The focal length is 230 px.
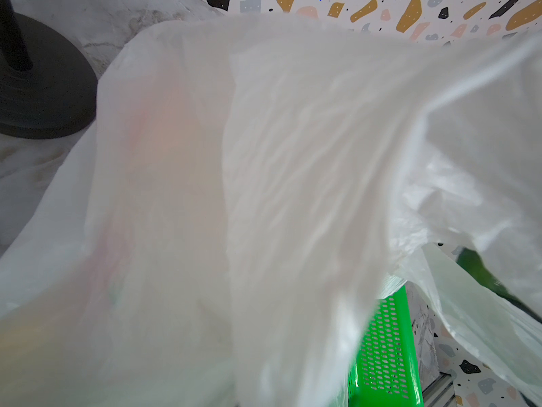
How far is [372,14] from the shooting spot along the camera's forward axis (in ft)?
1.50

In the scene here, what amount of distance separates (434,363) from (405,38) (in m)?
0.75

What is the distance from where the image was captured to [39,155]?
0.23 metres

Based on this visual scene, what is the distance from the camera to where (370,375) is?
1.107ft

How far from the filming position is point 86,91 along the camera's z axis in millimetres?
254

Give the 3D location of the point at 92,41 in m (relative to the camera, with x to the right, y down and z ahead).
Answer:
(-0.209, -0.177, 0.283)

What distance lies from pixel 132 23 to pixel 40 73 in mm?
140

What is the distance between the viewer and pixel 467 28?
493mm

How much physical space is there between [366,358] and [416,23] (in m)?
0.61

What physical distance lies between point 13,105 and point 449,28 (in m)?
0.72

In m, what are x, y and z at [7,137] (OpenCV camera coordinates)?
(-0.241, -0.056, 0.220)

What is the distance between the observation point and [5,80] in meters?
0.22

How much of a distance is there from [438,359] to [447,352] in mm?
33

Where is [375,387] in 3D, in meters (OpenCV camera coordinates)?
(0.158, 0.259, 0.329)

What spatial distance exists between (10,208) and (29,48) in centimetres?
14.4

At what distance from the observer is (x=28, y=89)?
224 millimetres

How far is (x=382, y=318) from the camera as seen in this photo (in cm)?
34.9

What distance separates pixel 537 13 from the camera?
0.47 metres
